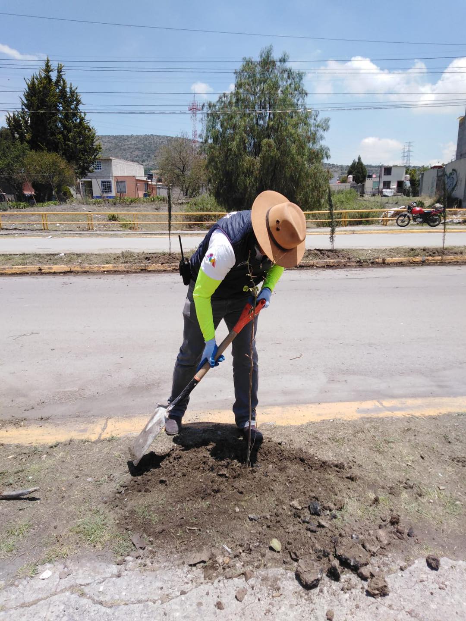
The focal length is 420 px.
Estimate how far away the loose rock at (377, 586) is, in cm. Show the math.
Endpoints: (377, 575), (377, 598)
True size ≈ 10.1 cm
Apparent size = 598 - 575 = 23 px
Depth = focal length * true size / apparent size = 420 * 10.1 / 23 = 184.4 cm
